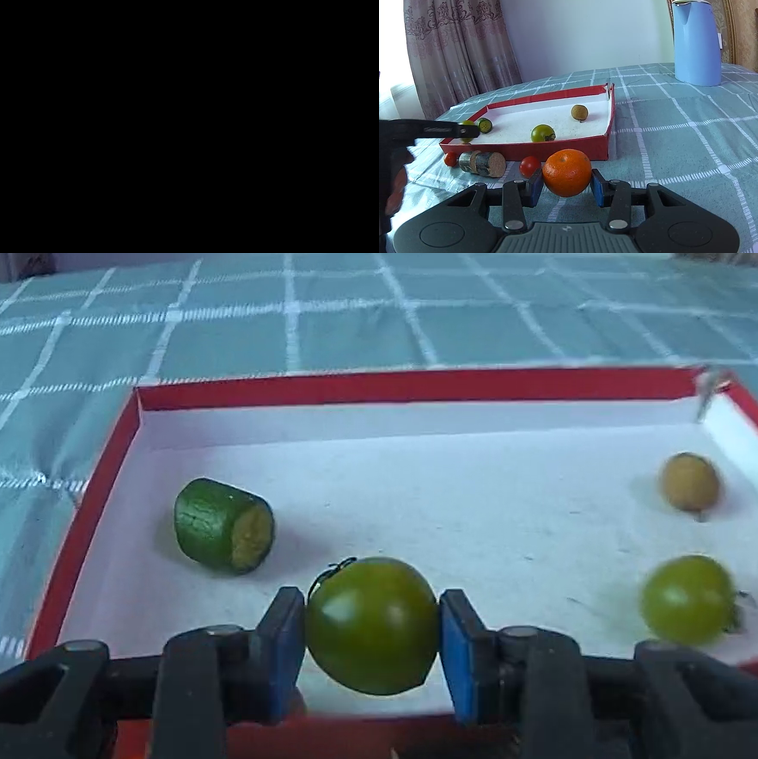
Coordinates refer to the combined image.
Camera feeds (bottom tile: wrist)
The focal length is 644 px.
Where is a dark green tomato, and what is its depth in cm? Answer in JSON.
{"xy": [371, 626], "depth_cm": 13.9}
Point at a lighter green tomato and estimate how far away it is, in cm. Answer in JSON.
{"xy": [688, 600], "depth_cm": 19.9}
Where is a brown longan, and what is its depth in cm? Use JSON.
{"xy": [689, 483], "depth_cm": 26.8}
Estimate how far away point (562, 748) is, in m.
0.07
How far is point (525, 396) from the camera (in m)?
0.33
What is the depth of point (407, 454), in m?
0.31
